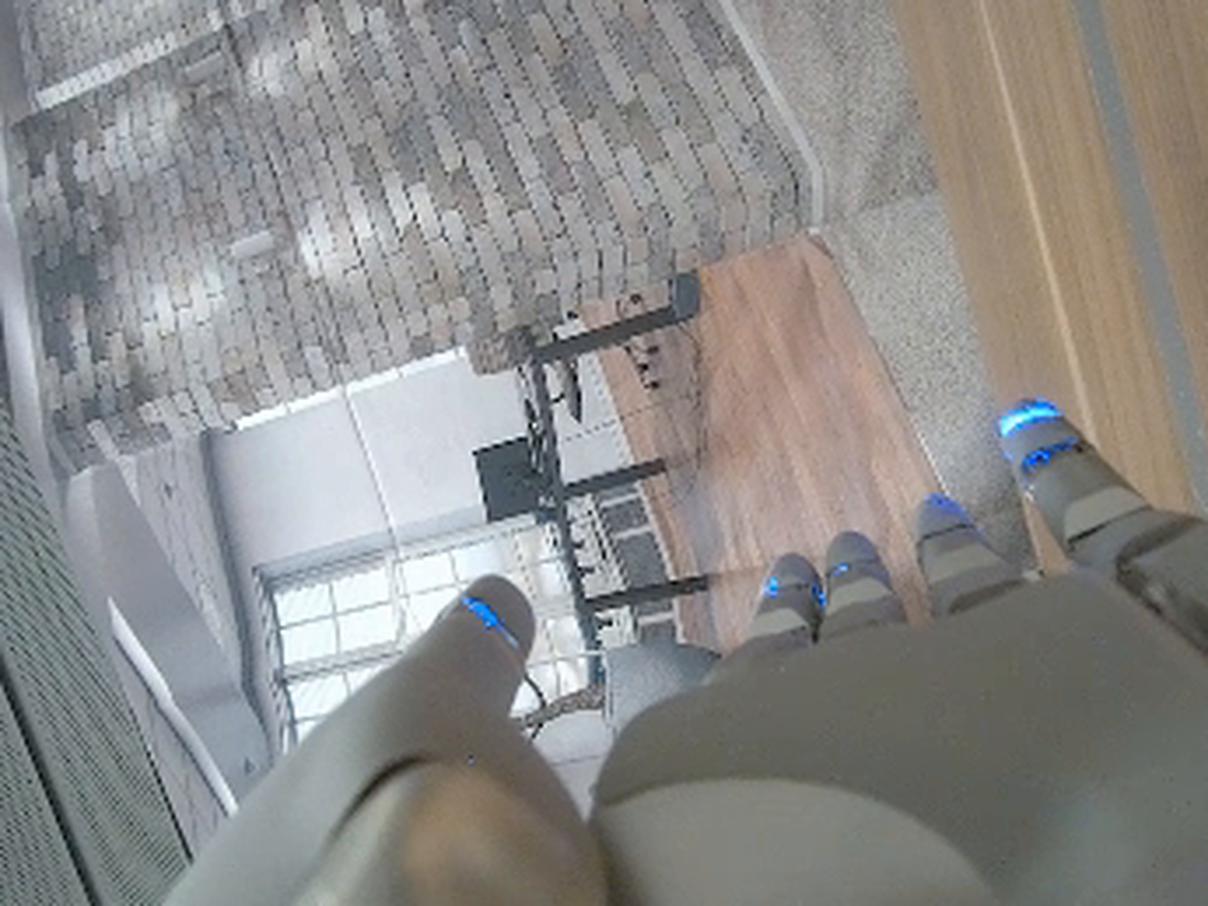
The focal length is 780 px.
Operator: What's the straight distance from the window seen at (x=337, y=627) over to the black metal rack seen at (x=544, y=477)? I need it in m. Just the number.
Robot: 0.244
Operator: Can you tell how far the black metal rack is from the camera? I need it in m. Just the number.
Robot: 0.643
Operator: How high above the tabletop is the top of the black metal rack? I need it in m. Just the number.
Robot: 0.346
